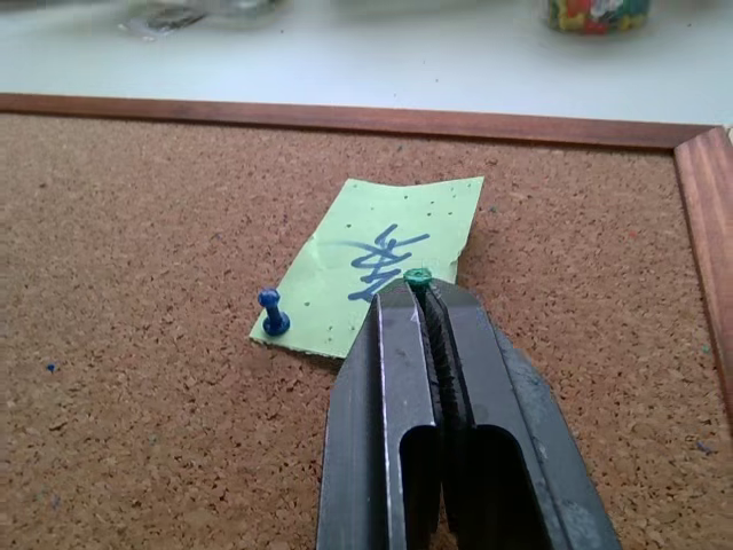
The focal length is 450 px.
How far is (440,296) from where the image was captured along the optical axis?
0.092 metres

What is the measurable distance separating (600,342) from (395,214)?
7.4cm

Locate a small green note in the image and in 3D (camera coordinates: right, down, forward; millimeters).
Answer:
(379, 258), at (6, -5, 141)

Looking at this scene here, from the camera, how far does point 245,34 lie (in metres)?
0.352

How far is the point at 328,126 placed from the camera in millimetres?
202

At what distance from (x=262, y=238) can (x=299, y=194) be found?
26 millimetres

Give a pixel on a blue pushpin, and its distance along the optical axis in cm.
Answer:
[272,312], 12.2 cm

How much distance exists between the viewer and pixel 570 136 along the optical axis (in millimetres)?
176

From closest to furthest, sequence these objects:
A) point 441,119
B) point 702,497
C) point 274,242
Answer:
point 702,497
point 274,242
point 441,119

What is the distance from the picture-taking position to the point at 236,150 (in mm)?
200

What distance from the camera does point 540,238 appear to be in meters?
0.141

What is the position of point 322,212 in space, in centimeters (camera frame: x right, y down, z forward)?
(-1.4, -2.2, 16.3)

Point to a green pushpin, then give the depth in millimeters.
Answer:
(418, 277), 105 millimeters

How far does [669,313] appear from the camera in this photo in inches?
4.60

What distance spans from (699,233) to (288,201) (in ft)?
0.442

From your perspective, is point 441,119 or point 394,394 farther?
point 441,119

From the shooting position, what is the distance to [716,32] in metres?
0.263

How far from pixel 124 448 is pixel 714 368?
143 millimetres

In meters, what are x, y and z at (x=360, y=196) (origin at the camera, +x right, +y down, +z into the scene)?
(0.000, -0.028, 0.164)

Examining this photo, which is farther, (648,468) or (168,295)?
(168,295)
